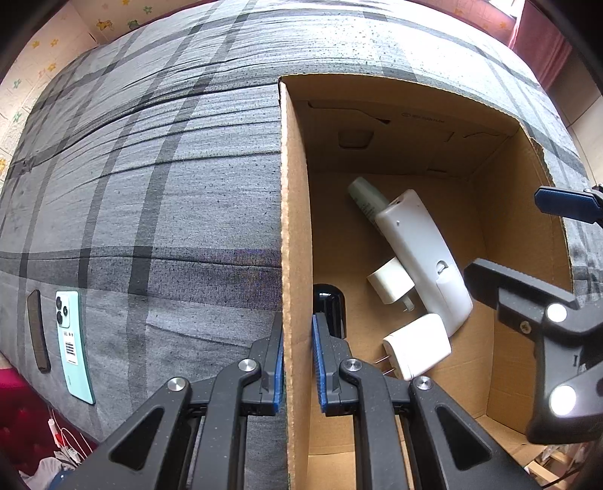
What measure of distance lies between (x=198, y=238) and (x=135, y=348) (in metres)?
0.139

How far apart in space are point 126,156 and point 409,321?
1.321 feet

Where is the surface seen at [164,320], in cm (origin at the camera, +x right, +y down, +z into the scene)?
(-13.1, 5.8, 19.6)

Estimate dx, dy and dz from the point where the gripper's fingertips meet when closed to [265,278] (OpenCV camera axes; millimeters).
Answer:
(-28, -20, 69)

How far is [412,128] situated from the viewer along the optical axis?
0.489ft

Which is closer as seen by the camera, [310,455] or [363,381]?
[363,381]

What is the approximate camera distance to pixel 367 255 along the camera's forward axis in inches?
7.79

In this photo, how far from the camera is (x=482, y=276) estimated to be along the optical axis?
0.068 meters

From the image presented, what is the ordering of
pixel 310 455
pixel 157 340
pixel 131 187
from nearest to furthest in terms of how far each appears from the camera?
pixel 310 455
pixel 157 340
pixel 131 187

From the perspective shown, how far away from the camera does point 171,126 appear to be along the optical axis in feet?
0.806

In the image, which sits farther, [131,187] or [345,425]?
[131,187]

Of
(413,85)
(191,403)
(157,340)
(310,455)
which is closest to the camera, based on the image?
(191,403)

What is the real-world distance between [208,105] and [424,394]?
0.360 metres

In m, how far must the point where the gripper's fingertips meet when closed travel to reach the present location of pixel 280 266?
0.078

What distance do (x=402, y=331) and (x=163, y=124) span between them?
379mm

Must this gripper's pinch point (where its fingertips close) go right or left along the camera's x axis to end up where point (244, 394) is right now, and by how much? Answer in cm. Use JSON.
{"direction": "left", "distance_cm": 1.8}

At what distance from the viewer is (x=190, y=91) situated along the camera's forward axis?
258 mm

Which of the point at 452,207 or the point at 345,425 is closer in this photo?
the point at 345,425

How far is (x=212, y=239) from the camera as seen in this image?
0.689 ft

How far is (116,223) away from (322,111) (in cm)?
25.9

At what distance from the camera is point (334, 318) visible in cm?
16.2

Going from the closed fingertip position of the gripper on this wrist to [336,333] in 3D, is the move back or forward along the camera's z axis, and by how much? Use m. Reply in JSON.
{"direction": "forward", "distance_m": 0.029}

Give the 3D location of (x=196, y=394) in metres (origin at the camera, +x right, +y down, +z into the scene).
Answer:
(-0.036, 0.047, 0.066)

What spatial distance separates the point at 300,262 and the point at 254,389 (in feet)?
0.201

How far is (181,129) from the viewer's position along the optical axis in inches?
9.56

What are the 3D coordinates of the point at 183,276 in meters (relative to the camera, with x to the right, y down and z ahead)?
(-0.110, 0.015, 0.204)

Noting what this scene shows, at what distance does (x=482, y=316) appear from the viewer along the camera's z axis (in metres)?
0.179
